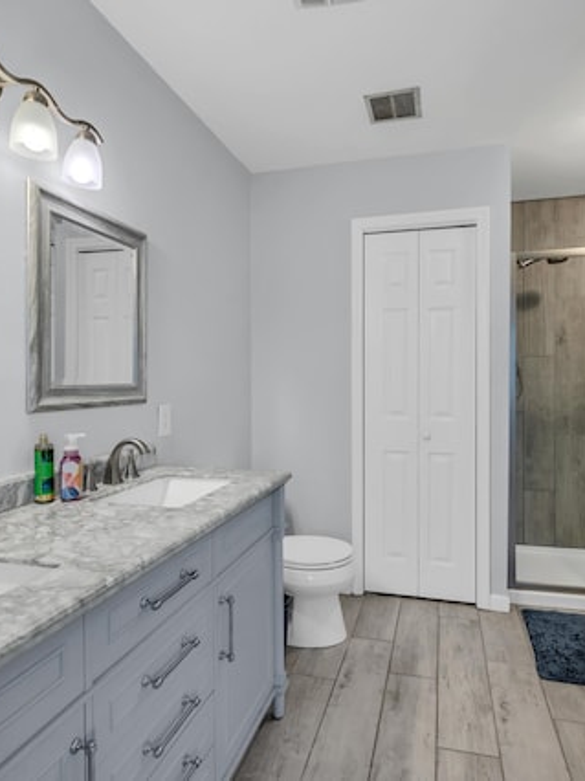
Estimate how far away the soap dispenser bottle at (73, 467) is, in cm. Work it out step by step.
Edge pixels: (72, 433), (72, 501)
Physical size ~ 19.5 cm
Size in the image = 501 - 433 = 68 px
Focal length ~ 470 px
Depth = focal length * physical size / size in the image = 470 * 19.5 / 68 = 134.8 cm
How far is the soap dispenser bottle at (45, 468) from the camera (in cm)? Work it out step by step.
Edge pixels: (44, 434), (44, 503)
Physical size ~ 19.3 cm
Size in the image = 503 - 434 = 69 px
Depth = focal length * physical size / size in the image = 470 * 19.3 / 69 = 131.5 cm
